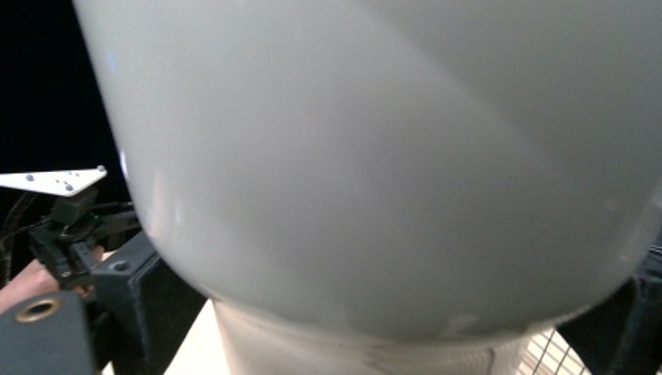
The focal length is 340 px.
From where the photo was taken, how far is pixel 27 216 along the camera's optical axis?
1.084ft

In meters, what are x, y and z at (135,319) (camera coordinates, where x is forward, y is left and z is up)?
(0.066, 0.038, -0.026)

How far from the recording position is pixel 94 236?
0.364 metres

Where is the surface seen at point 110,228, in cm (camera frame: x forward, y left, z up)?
(38.5, 25.1, -4.8)

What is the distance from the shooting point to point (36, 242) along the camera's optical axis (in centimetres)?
33.0

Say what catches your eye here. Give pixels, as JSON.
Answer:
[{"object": "tumbler", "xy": [375, 157]}]

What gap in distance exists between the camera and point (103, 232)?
1.237 feet

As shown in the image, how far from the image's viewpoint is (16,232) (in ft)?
1.077

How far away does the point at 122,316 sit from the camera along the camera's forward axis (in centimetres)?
6.6

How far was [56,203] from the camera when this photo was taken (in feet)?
1.092

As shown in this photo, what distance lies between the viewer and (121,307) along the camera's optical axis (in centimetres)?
6.5
